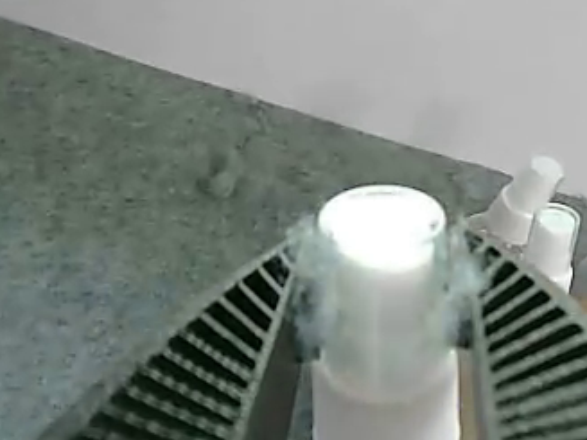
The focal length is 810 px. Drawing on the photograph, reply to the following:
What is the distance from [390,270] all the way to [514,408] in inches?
1.16

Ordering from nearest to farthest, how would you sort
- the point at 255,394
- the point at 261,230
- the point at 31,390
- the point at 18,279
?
the point at 255,394, the point at 31,390, the point at 18,279, the point at 261,230

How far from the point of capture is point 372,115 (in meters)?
0.531

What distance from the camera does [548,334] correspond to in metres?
0.103

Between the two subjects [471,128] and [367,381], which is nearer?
[367,381]

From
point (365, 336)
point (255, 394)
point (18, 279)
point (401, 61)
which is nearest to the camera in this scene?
point (255, 394)

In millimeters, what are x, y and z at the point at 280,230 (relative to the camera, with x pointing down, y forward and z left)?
(6, 456, 7)

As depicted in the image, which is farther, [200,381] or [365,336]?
[365,336]

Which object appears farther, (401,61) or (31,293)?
(401,61)

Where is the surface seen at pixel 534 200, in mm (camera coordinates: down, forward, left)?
(-8, 332, -100)

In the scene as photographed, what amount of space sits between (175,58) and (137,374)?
442mm

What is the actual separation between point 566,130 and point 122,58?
292 mm

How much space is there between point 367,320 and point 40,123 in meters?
0.384

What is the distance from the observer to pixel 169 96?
511 millimetres

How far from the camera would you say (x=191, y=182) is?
464 mm

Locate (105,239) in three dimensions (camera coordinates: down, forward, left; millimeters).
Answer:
(9, 421, 95)

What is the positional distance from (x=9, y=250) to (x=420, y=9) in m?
0.263

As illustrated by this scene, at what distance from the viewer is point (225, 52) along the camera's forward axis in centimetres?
51.4

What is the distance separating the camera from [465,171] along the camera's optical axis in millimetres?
538

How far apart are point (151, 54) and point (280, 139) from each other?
10.1 centimetres

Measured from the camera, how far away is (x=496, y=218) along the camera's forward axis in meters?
0.346

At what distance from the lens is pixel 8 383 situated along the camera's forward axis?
35.6cm

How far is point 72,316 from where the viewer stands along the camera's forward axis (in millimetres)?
385
